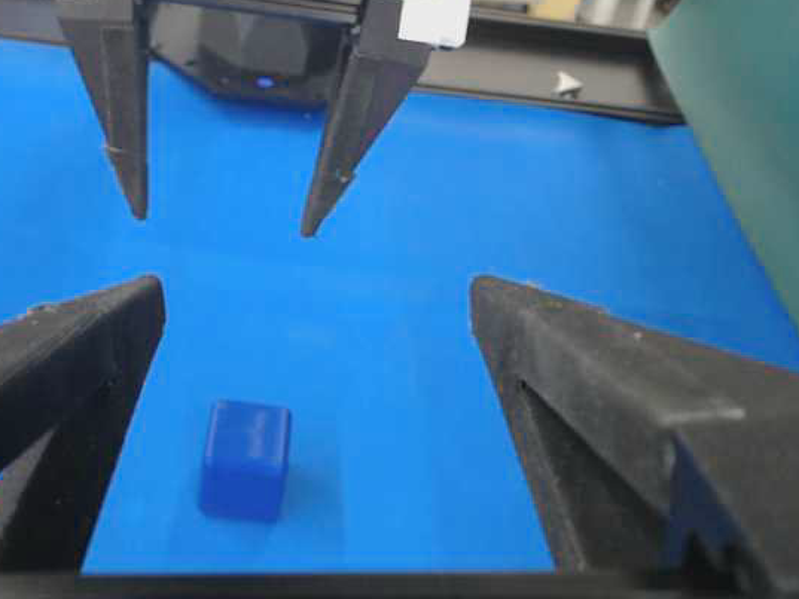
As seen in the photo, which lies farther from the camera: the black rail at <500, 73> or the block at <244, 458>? black rail
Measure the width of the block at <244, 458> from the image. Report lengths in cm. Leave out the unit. 3.7
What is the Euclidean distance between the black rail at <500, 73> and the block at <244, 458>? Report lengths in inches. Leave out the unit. 21.1
